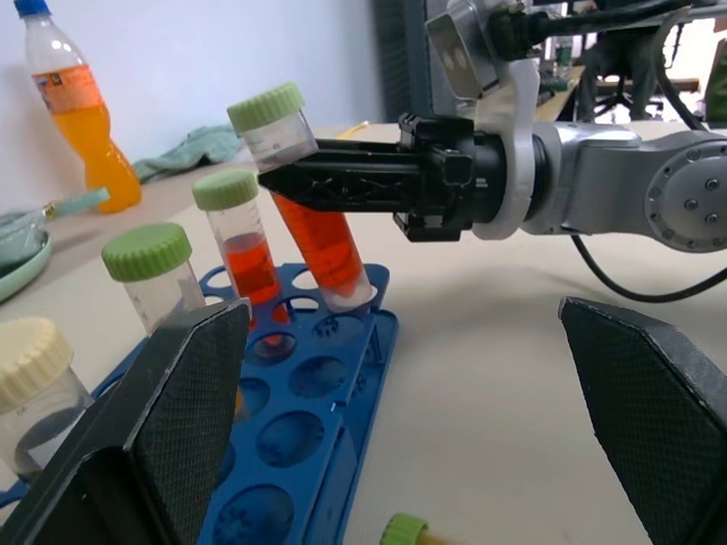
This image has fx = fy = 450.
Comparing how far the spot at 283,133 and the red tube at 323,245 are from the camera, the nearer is the spot at 283,133.
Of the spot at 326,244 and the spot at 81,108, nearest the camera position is the spot at 326,244.
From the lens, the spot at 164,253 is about 7.0 inches away.
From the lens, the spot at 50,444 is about 5.6 inches away.
